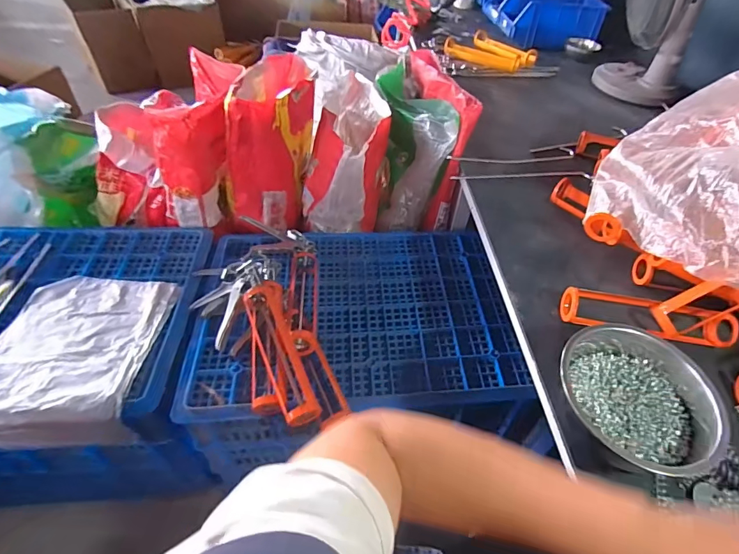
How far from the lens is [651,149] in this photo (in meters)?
0.660

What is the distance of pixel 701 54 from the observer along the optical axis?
1.247 m

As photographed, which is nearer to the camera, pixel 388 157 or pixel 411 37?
pixel 388 157

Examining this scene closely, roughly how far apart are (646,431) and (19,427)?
0.908 metres

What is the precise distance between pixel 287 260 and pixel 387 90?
1.613 ft

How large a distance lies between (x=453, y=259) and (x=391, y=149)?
336mm

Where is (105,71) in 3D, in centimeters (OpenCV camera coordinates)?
(-133.6, -105.3, 228.2)

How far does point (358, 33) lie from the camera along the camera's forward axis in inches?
100.03

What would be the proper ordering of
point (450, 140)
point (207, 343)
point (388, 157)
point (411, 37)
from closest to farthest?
point (207, 343), point (450, 140), point (388, 157), point (411, 37)

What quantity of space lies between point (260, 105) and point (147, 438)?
66.9 centimetres

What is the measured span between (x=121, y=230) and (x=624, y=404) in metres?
1.051

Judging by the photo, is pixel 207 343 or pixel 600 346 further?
pixel 207 343

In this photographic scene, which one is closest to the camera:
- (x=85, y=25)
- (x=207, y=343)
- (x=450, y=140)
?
(x=207, y=343)

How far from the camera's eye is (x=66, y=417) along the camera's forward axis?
71.5 cm

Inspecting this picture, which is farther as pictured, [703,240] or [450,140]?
[450,140]

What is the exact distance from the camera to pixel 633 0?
1.083 m

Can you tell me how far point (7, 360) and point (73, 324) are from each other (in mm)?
101

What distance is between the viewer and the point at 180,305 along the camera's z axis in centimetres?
85.1

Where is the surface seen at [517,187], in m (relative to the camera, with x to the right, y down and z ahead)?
(0.316, -0.190, 0.853)

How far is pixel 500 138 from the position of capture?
4.167 feet

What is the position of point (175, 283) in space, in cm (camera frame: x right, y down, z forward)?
(-39.0, 1.3, 89.7)

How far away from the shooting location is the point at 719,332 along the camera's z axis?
58.0 cm

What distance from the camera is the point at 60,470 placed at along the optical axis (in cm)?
88.2
